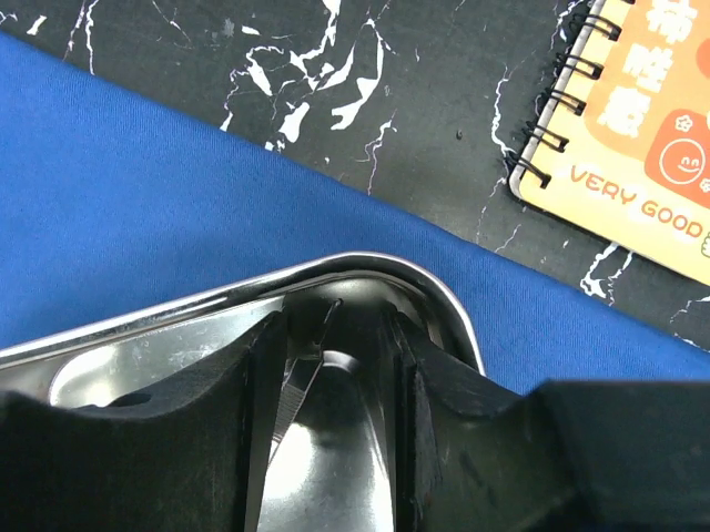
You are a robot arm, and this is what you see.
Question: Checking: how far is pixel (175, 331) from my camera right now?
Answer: It's roughly 6 inches from the lens.

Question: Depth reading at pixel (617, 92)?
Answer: Somewhere near 5 inches.

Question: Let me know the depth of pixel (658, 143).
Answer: The depth is 5 inches.

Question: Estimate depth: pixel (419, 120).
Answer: About 6 inches from the camera.

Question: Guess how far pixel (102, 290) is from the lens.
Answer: About 6 inches.

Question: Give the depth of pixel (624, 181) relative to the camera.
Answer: I'd estimate 6 inches.

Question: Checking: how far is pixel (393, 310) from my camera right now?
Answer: The depth is 6 inches.

